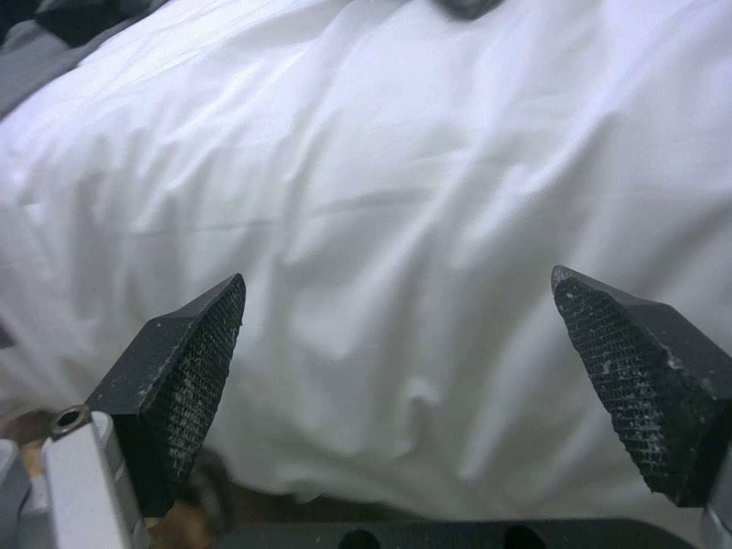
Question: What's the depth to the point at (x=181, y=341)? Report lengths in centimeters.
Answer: 8.6

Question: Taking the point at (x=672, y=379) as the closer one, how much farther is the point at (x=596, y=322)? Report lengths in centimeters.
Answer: 2.4

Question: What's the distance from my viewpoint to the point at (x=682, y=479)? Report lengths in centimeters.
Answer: 7.5

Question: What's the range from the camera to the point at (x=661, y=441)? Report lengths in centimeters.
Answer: 8.0

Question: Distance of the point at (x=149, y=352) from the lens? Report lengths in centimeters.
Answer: 8.4

